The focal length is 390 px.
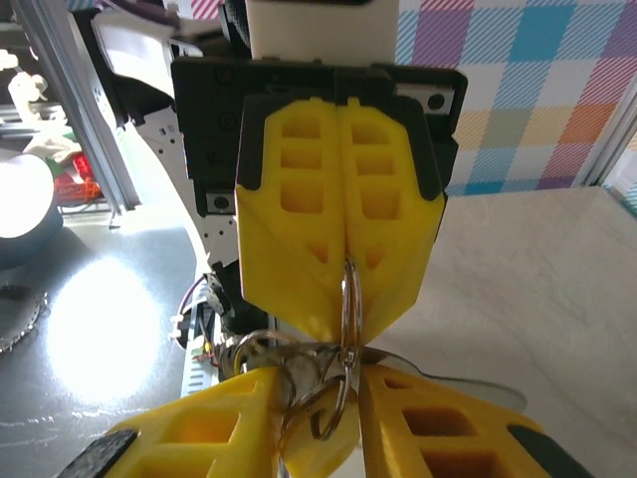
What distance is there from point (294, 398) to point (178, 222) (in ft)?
2.37

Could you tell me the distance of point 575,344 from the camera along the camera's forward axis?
0.57m

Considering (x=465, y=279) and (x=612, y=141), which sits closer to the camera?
(x=465, y=279)

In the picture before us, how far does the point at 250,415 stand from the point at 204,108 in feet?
0.32

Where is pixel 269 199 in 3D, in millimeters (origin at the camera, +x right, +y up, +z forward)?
(-10, 9, 89)

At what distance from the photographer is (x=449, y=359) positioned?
1.805ft

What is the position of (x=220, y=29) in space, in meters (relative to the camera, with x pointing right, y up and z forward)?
(-0.065, 0.147, 0.270)

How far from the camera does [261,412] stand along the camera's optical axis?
0.07 metres

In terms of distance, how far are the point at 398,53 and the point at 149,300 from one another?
0.57 m

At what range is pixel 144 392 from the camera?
52.0 centimetres

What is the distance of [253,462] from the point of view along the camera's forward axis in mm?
60

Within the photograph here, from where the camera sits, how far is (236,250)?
1.591ft

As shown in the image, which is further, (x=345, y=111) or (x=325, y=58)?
(x=325, y=58)

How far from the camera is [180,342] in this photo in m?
0.57

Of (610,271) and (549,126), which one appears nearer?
(610,271)

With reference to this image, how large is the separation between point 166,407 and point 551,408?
0.57m

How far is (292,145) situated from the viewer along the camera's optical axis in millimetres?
99
